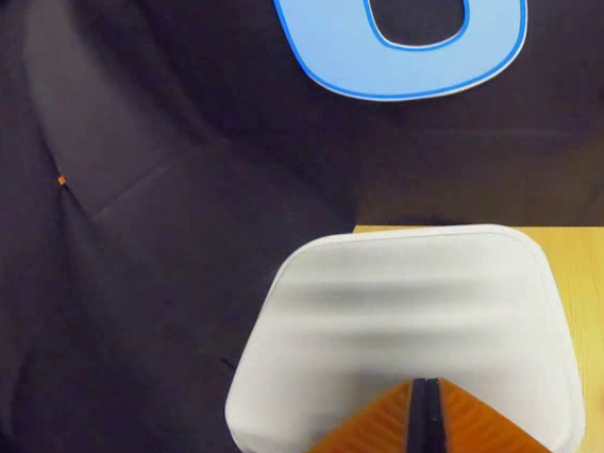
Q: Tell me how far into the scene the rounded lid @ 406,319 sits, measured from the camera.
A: Looks like 208 millimeters.
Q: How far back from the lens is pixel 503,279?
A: 195 millimeters or so.
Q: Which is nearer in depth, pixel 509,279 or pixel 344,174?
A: Pixel 509,279.
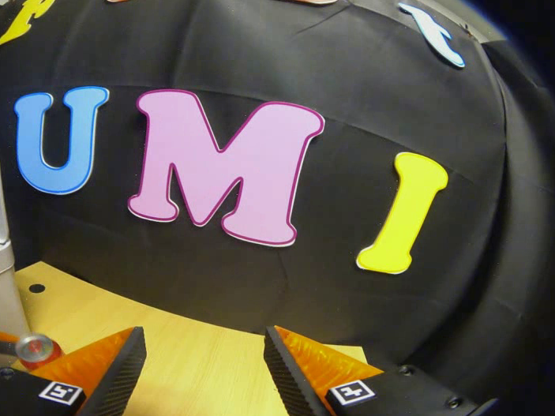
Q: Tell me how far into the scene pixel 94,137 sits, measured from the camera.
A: Looks like 391 millimeters.
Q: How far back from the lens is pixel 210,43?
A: 360 millimeters or so.
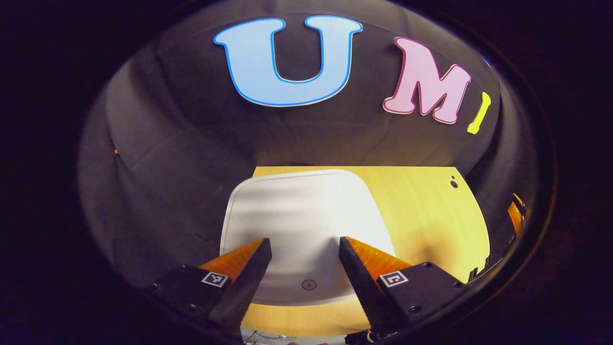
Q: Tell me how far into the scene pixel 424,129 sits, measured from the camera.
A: Looks like 401 millimeters.
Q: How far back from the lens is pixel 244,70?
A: 244 millimeters or so.
